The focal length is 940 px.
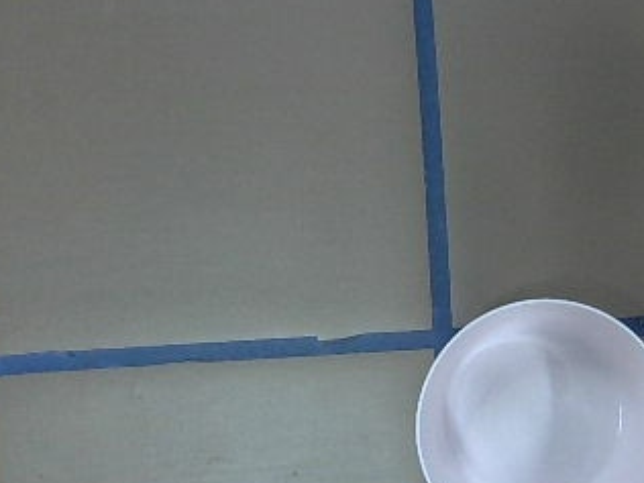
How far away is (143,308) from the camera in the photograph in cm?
49.8

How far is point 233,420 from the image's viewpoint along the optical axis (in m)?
0.489

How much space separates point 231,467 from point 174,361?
0.202 feet

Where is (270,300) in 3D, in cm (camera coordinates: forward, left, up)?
(48.9, 2.6, -3.0)

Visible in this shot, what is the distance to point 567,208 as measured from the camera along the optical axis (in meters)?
0.471

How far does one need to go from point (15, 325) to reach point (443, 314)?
220mm

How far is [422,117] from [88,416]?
23.0 cm

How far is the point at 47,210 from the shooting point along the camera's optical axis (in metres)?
0.508

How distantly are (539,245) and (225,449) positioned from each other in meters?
0.191

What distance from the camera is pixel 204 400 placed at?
49.2 cm

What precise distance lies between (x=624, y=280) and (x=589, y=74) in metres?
0.106

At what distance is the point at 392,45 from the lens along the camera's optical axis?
1.598 feet

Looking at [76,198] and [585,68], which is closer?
[585,68]

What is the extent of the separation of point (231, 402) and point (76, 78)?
184 millimetres

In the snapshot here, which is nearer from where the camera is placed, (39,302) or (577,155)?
(577,155)

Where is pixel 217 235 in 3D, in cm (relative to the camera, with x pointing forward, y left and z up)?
(49.5, 5.3, 0.3)

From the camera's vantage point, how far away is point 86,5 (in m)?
0.510

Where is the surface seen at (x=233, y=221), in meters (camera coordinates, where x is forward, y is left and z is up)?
(0.494, 0.045, 0.010)

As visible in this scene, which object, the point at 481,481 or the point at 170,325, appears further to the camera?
the point at 170,325

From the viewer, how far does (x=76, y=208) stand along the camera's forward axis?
506 millimetres

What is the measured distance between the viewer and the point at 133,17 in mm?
506
